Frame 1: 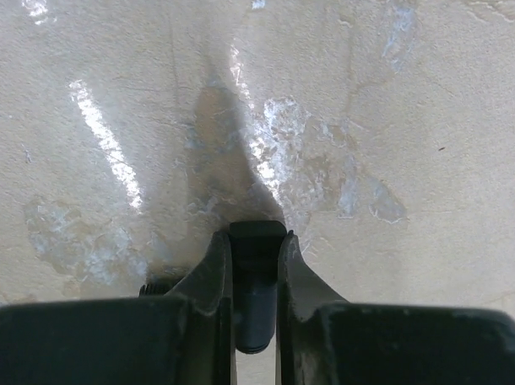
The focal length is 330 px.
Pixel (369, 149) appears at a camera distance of 6 inches.
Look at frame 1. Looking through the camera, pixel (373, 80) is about 5 inches away.
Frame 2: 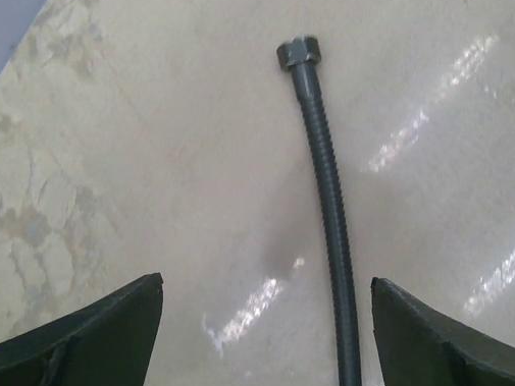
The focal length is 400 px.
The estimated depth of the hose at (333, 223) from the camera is 9 inches.
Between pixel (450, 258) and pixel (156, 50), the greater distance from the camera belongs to pixel (156, 50).
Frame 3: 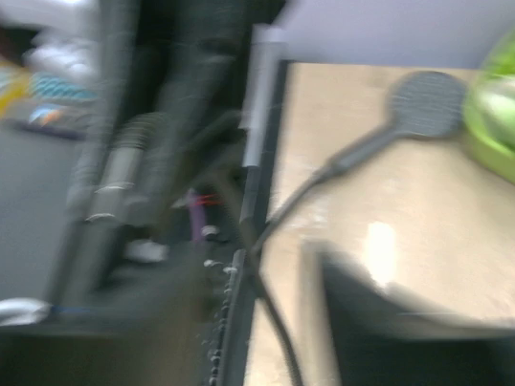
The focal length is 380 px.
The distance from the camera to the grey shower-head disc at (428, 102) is 23 inches.
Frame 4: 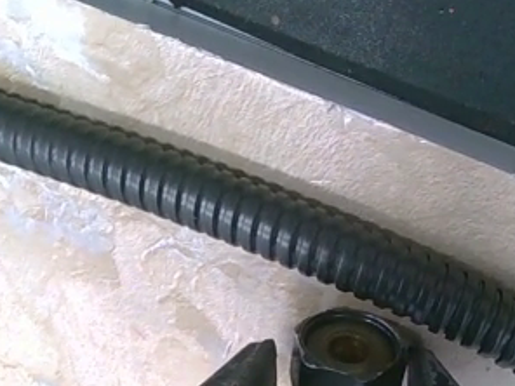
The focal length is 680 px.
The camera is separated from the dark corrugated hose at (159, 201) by 6 inches.
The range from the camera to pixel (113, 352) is 7 inches.
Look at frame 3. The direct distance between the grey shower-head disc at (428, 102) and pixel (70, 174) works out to 23 inches.
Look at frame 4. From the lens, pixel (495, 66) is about 5 inches away.
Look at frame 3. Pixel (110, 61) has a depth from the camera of 6 inches.
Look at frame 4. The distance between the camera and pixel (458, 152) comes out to 5 inches.
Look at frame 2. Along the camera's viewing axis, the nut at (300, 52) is 9 inches out.
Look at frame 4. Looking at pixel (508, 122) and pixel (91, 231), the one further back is pixel (91, 231).
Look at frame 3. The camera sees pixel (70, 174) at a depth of 25 inches.
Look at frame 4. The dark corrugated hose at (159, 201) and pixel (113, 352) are 2 inches apart.
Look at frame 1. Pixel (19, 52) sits 4 inches from the camera.
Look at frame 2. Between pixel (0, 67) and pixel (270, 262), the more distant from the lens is pixel (0, 67).
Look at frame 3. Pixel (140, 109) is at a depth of 7 inches.
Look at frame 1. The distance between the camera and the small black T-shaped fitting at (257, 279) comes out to 5 inches.
